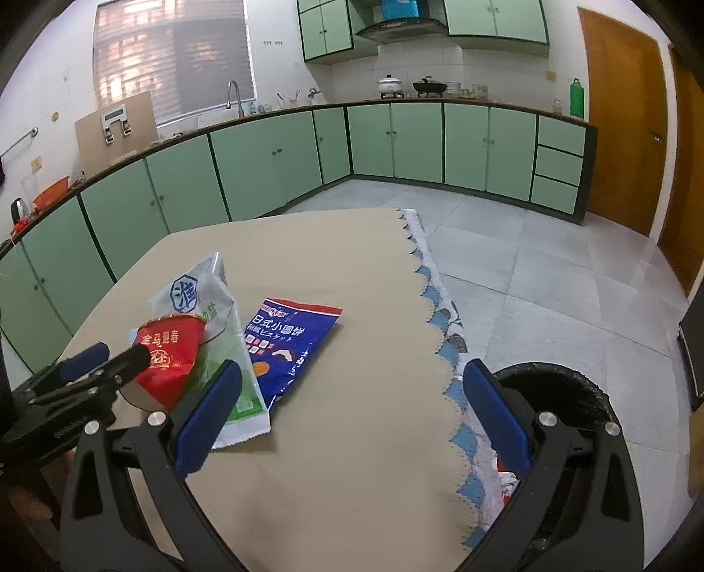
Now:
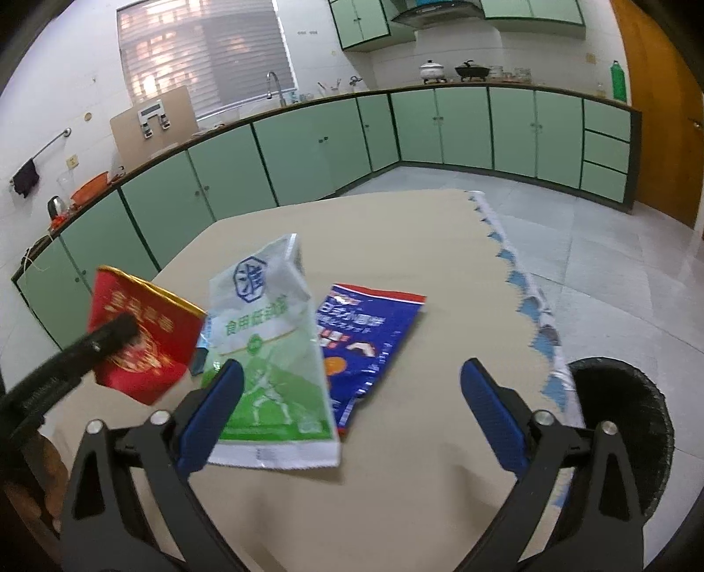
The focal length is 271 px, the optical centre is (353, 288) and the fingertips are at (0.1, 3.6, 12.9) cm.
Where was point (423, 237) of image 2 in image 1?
[350, 254]
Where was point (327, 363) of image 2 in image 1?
[255, 367]
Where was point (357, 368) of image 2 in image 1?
[278, 371]
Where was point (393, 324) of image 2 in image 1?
[312, 334]
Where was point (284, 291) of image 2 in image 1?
[212, 300]
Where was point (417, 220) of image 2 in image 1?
[348, 238]
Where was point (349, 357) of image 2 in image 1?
[272, 362]
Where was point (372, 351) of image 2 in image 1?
[291, 357]
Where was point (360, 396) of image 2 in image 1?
[280, 394]
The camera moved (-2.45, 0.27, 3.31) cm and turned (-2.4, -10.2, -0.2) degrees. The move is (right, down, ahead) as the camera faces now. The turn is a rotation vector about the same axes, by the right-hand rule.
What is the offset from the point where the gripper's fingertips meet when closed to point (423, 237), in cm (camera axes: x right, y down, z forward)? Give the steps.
Match in image 1: (350, 254)
Lens distortion: too large to triangulate
Depth: about 30.3 cm
Right of the camera: about 8.0 cm
Down from the camera: about -5.8 cm
From the fingertips = (right, down, depth) - fingertips = (8.0, -5.8, 30.3) - (0.1, 3.6, 12.9) = (7.9, -9.4, 17.4) cm
Between the fingers? no
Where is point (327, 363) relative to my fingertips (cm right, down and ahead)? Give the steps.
Match in image 1: (255, 367)
Lens distortion: too large to triangulate
Depth: about 18.4 cm
Right of the camera: about -1.8 cm
Down from the camera: about 5.3 cm
From the fingertips = (right, down, depth) - fingertips = (-1.8, 5.3, 18.4) - (0.1, 3.6, 12.9) = (-1.9, 1.7, 5.5) cm
Between the fingers? no
